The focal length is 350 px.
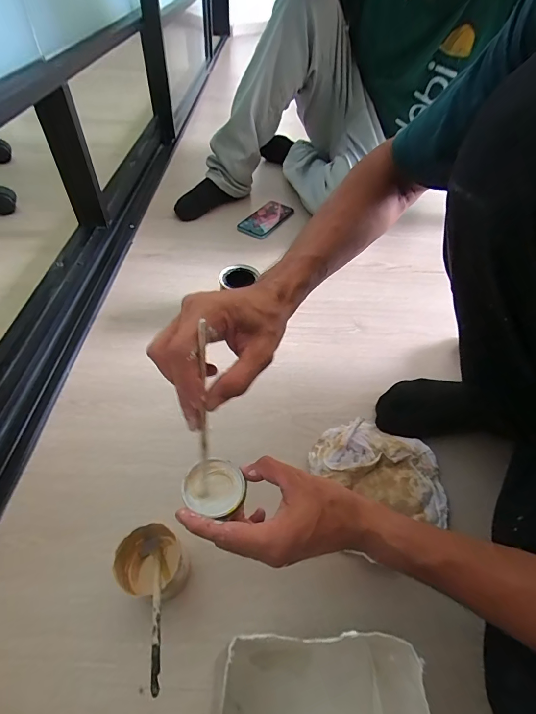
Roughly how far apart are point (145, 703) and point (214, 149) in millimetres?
943

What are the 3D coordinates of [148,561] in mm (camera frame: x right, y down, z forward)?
(-113, 192, 327)

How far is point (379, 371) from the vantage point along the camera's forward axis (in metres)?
0.586

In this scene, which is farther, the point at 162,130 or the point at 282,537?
the point at 162,130

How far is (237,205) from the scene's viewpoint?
879 mm

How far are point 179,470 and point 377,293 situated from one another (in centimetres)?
50.8

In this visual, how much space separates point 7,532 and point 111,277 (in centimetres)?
45.4

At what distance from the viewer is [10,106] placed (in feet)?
1.479

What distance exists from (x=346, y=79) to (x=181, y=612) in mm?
995

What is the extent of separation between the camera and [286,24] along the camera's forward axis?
649 millimetres

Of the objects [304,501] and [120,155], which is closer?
[304,501]

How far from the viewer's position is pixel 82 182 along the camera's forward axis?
0.764m

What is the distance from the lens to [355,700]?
12.86 inches

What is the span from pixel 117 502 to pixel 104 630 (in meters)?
0.126

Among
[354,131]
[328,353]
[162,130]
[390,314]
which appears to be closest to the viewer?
[328,353]

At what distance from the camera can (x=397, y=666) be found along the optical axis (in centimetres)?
29.0

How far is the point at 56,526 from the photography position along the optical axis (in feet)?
1.336

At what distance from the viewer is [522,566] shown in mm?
265

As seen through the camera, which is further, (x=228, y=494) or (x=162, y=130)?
(x=162, y=130)

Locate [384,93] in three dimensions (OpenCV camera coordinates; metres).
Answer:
(0.259, -0.584, 0.769)

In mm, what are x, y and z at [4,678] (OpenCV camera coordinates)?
(-245, 298, 323)

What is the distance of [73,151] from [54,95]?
5.66 inches

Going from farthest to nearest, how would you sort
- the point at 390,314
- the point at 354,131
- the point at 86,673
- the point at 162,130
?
the point at 162,130
the point at 354,131
the point at 390,314
the point at 86,673
